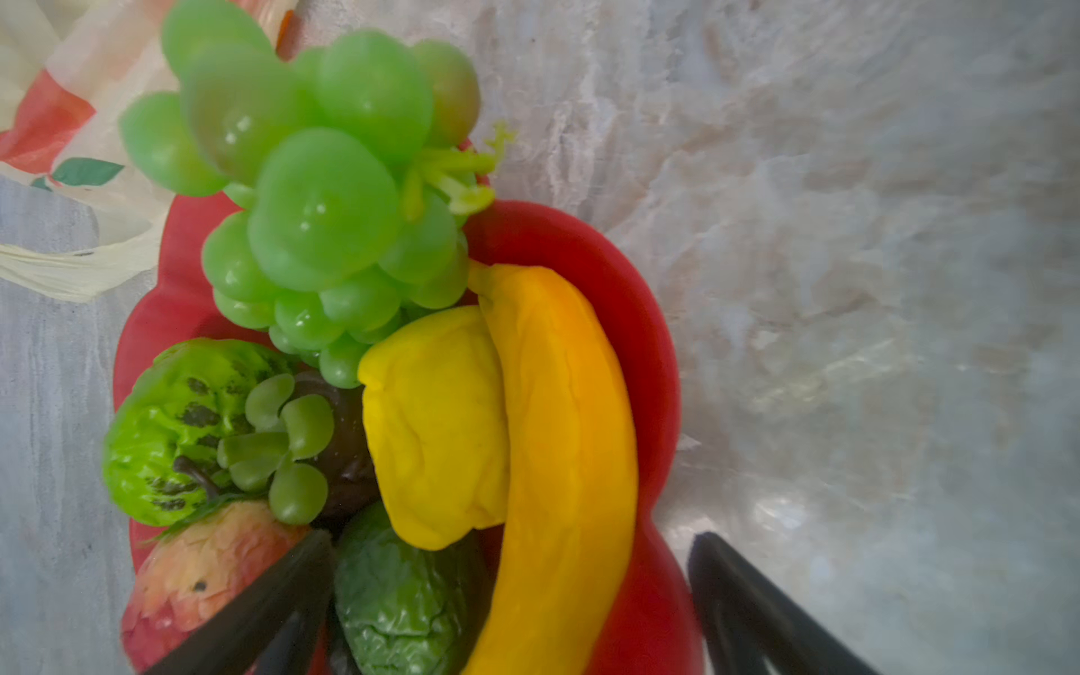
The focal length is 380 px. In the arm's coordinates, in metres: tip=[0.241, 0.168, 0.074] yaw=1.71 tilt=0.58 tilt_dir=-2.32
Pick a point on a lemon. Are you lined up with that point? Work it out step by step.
Lemon: pixel (435, 426)
Going straight down, the gripper lands at: (577, 469)
Offset right in the picture ≈ -0.022 m
Offset up in the picture ≈ 0.029 m
Picture right, in the arm's axes = (cos(yaw), sin(yaw)) = (cos(1.71), sin(1.71)) = (-0.139, 0.990)
Picture up, in the arm's axes = (-sin(yaw), cos(yaw)) = (-0.990, -0.139)
Move = offset right × picture right + offset up × picture up = -0.022 × (-0.139, 0.990) + 0.029 × (-0.990, -0.139) = (-0.026, -0.026) m
Target = tip + move = (0.241, 0.168) + (-0.026, -0.026) = (0.215, 0.142) m
Distance to move = √((-0.026)² + (-0.026)²) = 0.037 m
Lined up (within 0.02 m)? 0.037 ≥ 0.02, so no
